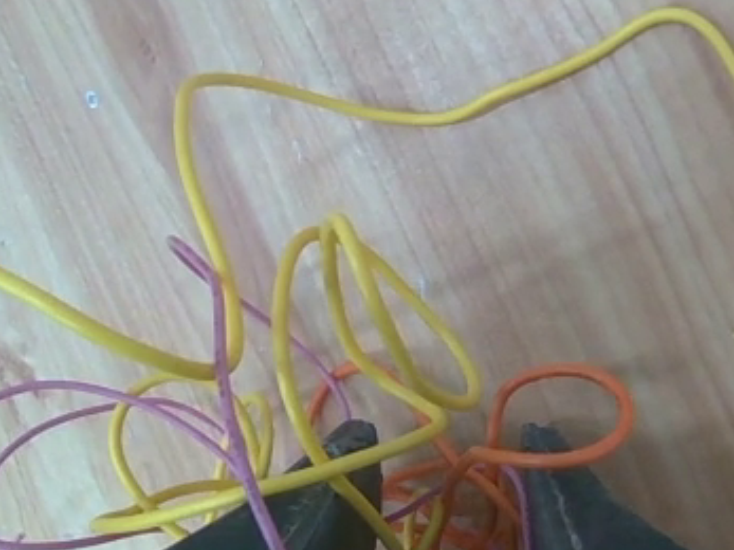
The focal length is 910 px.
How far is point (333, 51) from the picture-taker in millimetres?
156

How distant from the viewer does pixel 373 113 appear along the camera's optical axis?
0.504 ft

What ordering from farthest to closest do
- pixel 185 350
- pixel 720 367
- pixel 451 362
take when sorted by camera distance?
1. pixel 185 350
2. pixel 451 362
3. pixel 720 367

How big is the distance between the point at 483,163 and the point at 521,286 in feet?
0.068

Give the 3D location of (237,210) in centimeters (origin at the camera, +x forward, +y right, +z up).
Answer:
(16.9, -2.2, 1.1)

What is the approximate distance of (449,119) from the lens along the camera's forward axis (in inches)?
5.82

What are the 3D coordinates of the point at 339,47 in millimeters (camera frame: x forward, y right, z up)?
(156, -4, 37)

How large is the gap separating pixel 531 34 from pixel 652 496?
0.247 ft

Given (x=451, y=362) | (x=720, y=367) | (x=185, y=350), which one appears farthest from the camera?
(x=185, y=350)

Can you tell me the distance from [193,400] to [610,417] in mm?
81

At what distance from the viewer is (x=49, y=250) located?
19.0cm

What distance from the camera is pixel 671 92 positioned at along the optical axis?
0.432ft

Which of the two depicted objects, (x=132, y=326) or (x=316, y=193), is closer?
(x=316, y=193)

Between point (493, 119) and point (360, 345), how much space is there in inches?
1.79

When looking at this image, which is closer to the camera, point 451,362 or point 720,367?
point 720,367

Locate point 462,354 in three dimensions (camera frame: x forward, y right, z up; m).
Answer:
(0.151, 0.016, -0.013)

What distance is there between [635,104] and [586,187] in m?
0.014

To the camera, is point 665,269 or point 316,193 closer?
point 665,269

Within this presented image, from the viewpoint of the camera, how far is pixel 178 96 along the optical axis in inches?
6.73

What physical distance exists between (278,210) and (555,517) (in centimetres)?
8.4

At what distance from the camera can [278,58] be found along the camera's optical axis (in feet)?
0.529

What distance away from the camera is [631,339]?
13.8 cm

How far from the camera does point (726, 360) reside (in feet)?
0.433
